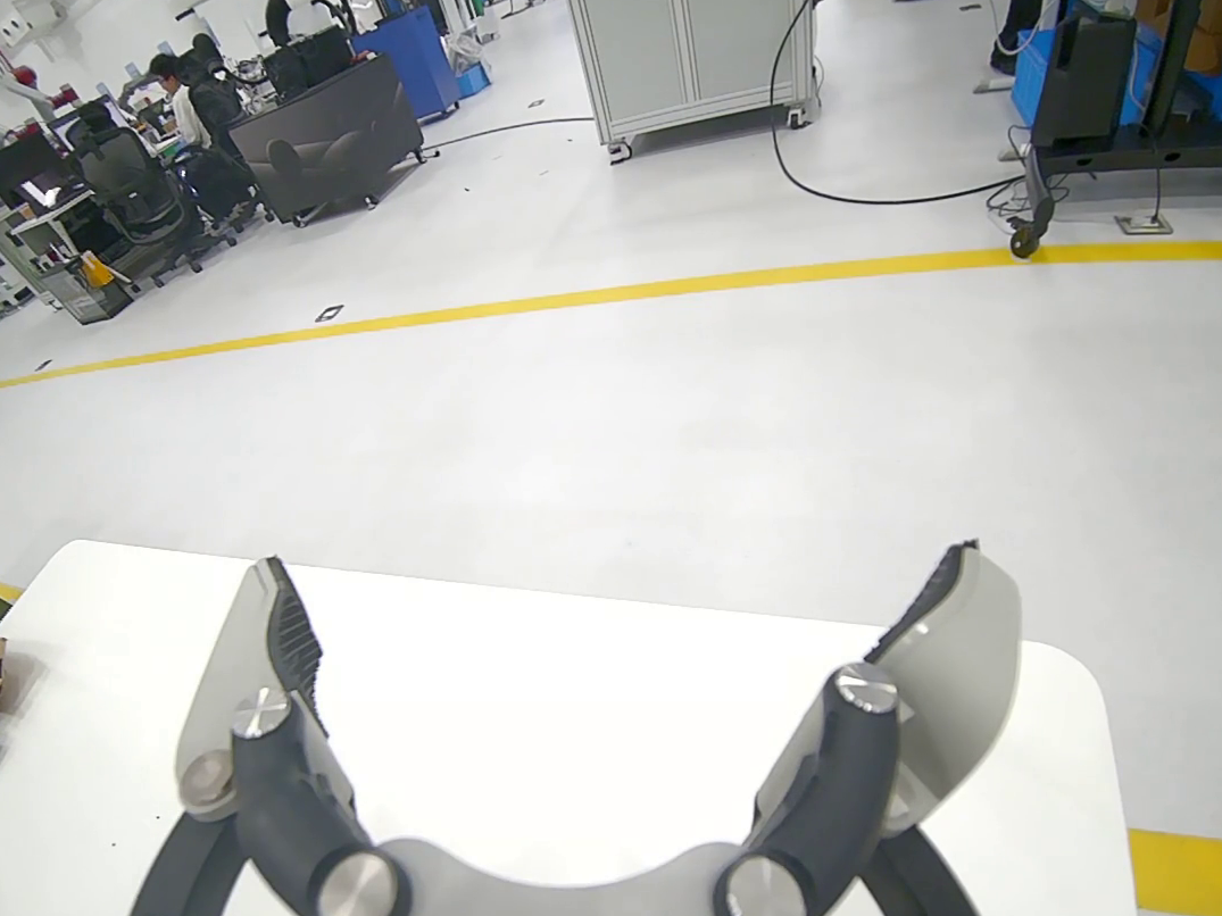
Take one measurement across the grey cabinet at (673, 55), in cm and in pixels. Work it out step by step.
Physical size ≈ 96.0 cm
Edges: (580, 55), (814, 55)
Size in pixels = 814 - 580 = 234 px
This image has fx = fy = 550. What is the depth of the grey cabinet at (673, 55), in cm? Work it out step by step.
Distance = focal length · physical size / size in pixels = 550 · 96.0 / 234 = 225.6 cm
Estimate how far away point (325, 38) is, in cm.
255.2
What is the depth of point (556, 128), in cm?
319.8
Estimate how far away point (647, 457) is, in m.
1.318
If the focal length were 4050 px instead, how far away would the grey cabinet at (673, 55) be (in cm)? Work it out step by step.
Distance = focal length · physical size / size in pixels = 4050 · 96.0 / 234 = 1661.5 cm
